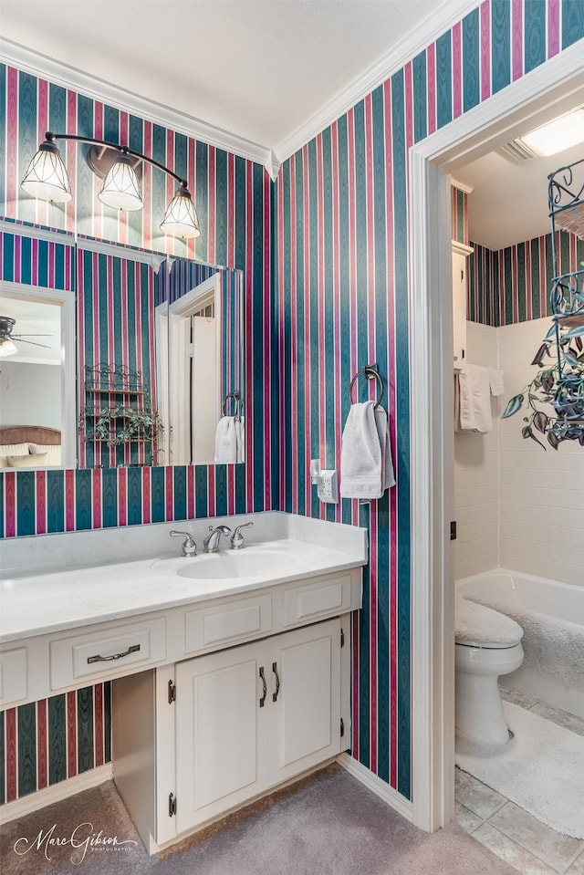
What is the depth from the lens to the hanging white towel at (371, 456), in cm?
178.9
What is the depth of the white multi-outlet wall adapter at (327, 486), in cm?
205.3
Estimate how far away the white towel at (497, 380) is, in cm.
316.4
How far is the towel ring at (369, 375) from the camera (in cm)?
186.4
